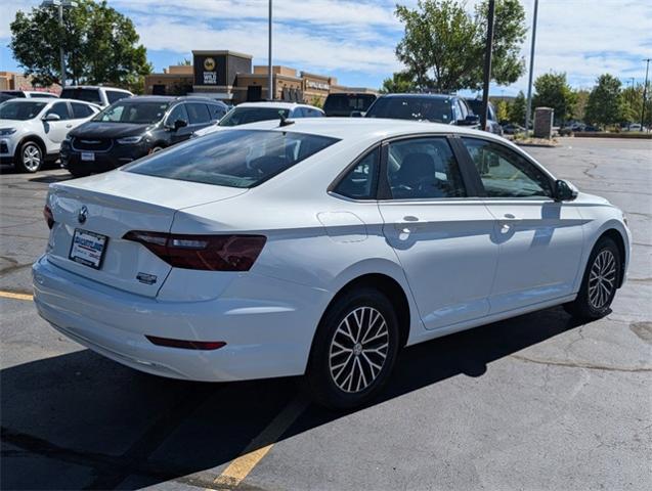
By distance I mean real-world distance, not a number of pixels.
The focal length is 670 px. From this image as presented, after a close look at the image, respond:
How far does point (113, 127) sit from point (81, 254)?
10.8 meters

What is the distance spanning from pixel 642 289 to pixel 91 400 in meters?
5.73

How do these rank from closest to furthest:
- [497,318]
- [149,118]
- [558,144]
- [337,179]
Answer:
[337,179], [497,318], [149,118], [558,144]

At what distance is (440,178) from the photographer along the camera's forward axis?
458cm

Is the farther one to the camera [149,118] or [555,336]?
[149,118]

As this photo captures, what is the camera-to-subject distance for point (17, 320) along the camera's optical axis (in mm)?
5285

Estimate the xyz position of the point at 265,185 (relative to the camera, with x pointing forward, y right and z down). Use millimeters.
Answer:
(3709, -336, -333)

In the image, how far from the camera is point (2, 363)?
446 centimetres

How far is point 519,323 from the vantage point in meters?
5.84

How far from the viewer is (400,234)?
4.03 metres

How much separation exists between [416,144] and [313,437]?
205 centimetres

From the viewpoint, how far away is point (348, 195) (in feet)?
12.9

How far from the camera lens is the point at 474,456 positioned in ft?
11.6

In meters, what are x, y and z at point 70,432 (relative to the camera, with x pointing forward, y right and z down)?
(3.60, -1.38, 1.01)

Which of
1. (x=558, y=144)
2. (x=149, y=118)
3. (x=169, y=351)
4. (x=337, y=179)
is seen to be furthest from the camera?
(x=558, y=144)

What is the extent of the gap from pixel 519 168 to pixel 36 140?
13.2m

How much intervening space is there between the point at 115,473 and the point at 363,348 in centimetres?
153

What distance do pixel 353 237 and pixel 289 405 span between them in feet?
3.69

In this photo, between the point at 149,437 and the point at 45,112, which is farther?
the point at 45,112

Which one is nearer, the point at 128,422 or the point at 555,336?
the point at 128,422

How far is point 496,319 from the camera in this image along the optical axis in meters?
4.86

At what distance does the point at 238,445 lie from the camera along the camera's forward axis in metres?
3.54

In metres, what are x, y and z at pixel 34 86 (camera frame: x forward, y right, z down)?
(48.44, -21.17, -11.55)
